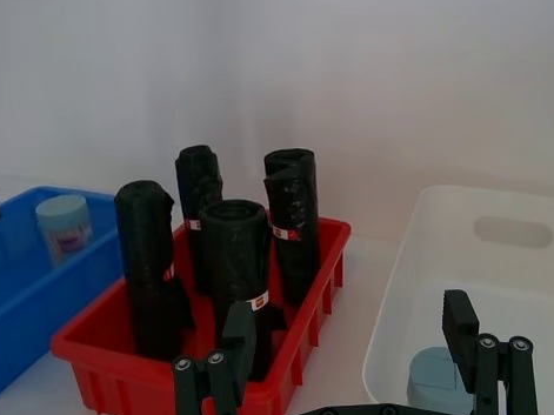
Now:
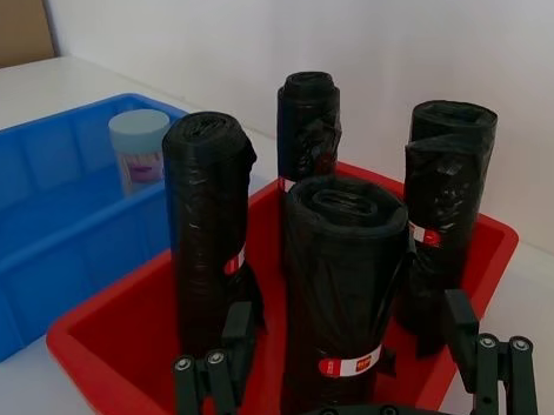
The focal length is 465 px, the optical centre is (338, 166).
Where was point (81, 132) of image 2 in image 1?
[3, 225]
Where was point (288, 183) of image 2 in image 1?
[193, 222]
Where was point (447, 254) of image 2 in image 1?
[306, 245]
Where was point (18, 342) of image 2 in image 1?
[5, 380]
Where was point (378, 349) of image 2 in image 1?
[266, 293]
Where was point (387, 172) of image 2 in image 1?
hidden
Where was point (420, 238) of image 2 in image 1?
[286, 237]
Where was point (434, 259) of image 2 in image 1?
[296, 247]
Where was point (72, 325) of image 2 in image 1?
[66, 334]
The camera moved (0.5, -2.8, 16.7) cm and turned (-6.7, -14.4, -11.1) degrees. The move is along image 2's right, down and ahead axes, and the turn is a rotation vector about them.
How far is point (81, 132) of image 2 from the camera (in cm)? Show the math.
Match in image 1: (3, 225)
Lens distortion: small
With the camera's turn undone = (3, 225) rotated by (6.7, 14.4, 11.1) degrees = (156, 120)
Parallax in x = 156 - 81 = 75 px
Pixels from centre = 156 - 338 = -182 px
Depth = (focal length · move right - pixels from centre · move ahead) / parallax = (465 · 0.5 - (-182) · 16.7) / 75 = (232.5 - (-3039.4)) / 75 = 3271.9 / 75 = 43.6 cm
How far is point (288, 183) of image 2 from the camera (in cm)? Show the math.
Match in image 1: (193, 222)
Lens distortion: small
With the camera's turn undone = (193, 222) rotated by (6.7, 14.4, 11.1) degrees = (312, 150)
Parallax in y = 150 - 183 = -33 px
Pixels from centre = 150 - 166 = -16 px
Depth = (focal length · move down - pixels from centre · move ahead) / parallax = (465 · (-2.8) - (-16) · 16.7) / (-33) = (-1302 - (-267.2)) / (-33) = -1034.8 / (-33) = 31.4 cm
